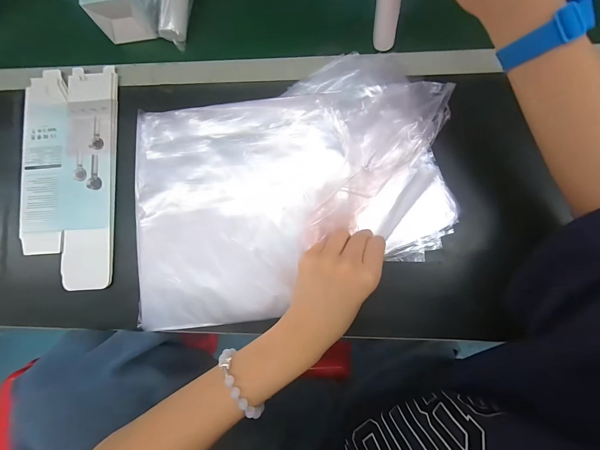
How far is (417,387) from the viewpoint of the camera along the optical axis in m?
0.333

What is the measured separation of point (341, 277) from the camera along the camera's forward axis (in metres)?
0.236

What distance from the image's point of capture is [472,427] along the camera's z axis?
0.742 ft

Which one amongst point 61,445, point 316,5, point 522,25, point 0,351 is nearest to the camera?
point 522,25

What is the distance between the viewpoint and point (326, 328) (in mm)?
242

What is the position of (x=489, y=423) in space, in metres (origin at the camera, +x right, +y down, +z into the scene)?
(0.151, 0.158, 0.219)

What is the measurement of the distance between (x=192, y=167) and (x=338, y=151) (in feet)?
0.543

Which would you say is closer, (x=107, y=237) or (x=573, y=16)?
(x=573, y=16)

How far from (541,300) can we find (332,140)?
0.805ft

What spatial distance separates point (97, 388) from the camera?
0.803 ft

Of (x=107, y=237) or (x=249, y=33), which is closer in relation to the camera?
(x=107, y=237)

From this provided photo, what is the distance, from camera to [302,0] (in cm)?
46.9

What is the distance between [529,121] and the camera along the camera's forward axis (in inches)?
9.89

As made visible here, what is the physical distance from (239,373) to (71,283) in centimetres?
25.0

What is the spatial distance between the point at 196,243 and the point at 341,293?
0.170 meters

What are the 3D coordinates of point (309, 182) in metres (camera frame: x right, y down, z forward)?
(0.010, -0.045, 0.293)

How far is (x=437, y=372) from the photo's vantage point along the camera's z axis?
34.2cm

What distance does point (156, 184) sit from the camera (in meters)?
0.315

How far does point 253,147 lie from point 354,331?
25.3 centimetres

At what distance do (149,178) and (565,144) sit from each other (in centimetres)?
41.3

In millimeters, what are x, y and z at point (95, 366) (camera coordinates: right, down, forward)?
(-189, 130, 253)

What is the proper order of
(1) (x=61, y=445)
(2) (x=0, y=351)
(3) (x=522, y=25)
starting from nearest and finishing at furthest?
1. (3) (x=522, y=25)
2. (1) (x=61, y=445)
3. (2) (x=0, y=351)

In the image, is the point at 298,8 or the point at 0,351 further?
the point at 0,351
